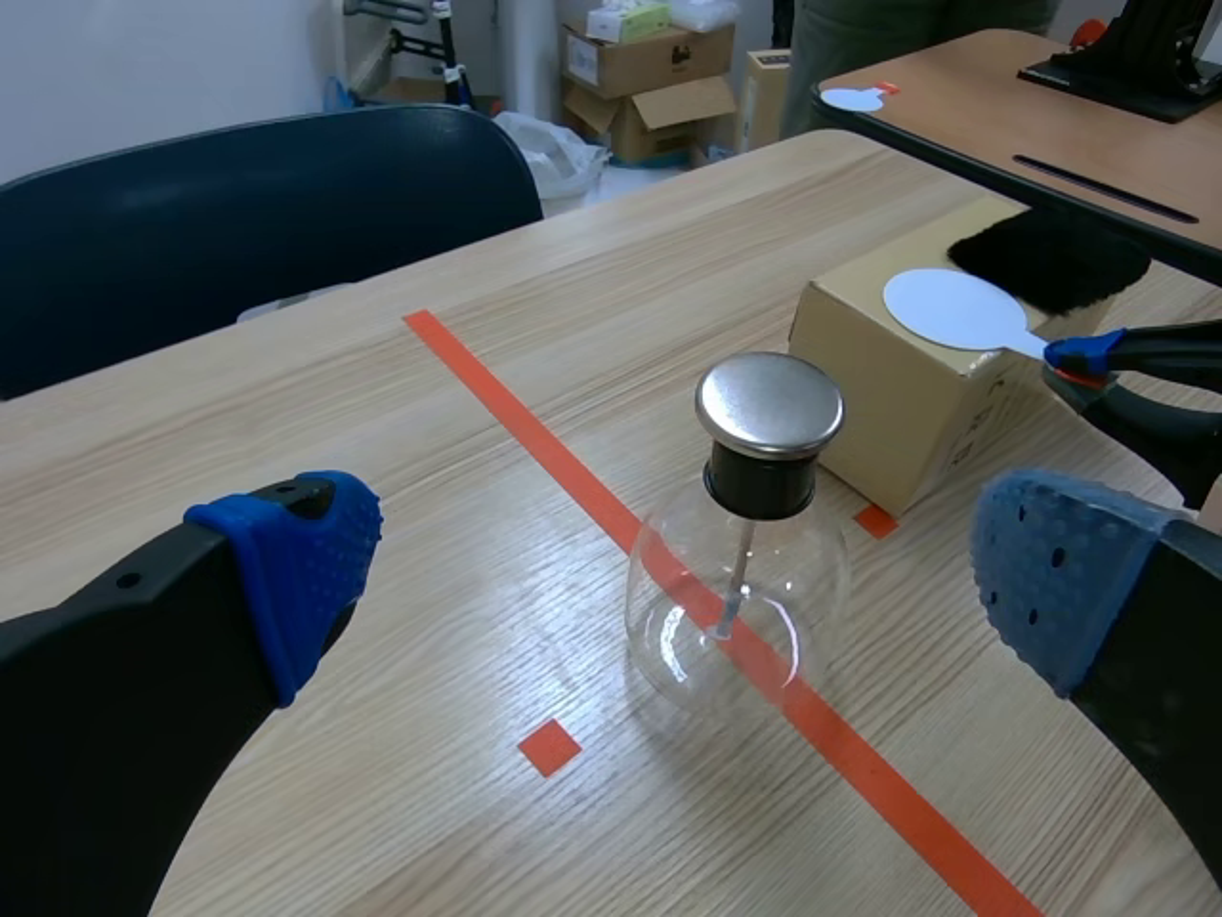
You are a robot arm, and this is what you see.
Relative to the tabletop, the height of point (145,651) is 0.247 m.
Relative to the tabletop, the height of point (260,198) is 0.037 m.
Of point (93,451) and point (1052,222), point (1052,222) is higher.
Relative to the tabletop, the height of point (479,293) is 0.000 m.
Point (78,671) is 0.252 m above the tabletop.
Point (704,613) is 0.064 m above the tabletop.
